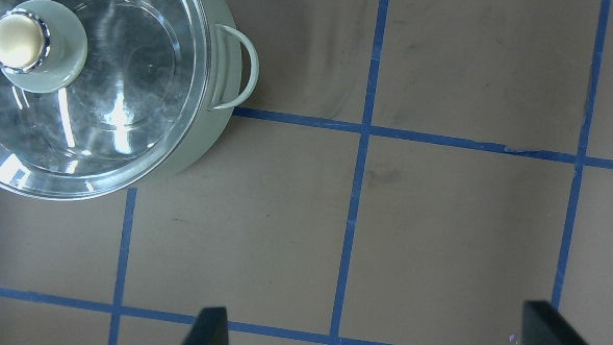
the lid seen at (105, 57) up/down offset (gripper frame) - 100 mm up
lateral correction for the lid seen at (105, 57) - Left
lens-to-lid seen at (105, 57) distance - 387 mm
